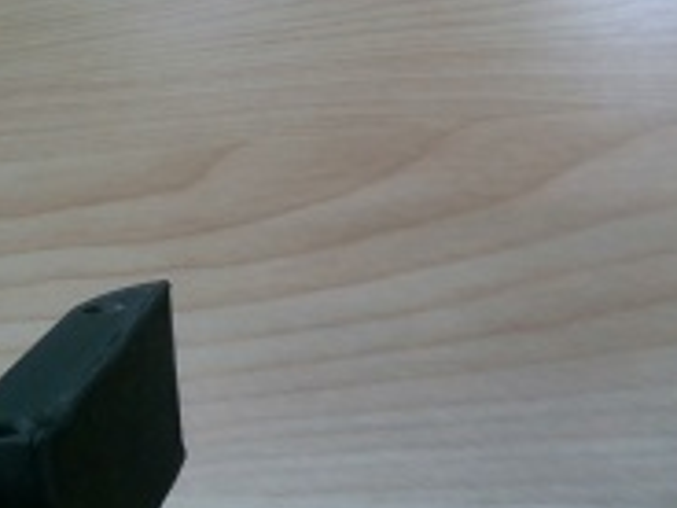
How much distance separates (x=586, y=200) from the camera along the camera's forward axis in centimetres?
15.8

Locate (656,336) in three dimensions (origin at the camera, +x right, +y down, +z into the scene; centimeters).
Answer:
(5.6, 1.5, 13.7)

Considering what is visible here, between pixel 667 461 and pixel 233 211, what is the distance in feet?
0.35

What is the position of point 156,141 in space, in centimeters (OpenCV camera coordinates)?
(-4.5, -2.8, 20.6)

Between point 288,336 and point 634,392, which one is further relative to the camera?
point 288,336

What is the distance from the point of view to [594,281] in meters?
0.15

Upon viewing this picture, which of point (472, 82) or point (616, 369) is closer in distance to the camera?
point (616, 369)

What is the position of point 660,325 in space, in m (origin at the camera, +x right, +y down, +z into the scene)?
(0.057, 0.013, 0.138)

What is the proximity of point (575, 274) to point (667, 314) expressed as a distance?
1.8 cm

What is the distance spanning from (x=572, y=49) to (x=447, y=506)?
4.32 inches

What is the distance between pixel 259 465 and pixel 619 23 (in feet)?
0.42

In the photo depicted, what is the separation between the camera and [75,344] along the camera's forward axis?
0.276 ft

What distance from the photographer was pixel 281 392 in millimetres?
152

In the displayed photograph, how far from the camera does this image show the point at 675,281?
142 millimetres

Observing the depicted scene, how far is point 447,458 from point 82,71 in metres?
0.16

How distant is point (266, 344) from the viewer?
0.16m

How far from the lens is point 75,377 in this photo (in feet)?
0.25

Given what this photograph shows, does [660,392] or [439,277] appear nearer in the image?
[660,392]

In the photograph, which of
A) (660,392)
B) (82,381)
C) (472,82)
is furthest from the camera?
(472,82)

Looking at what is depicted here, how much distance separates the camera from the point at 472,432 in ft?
0.45

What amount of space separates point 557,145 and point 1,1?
0.640ft

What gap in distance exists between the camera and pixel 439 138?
0.18 m

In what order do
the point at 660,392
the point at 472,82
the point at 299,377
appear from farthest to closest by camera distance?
the point at 472,82
the point at 299,377
the point at 660,392
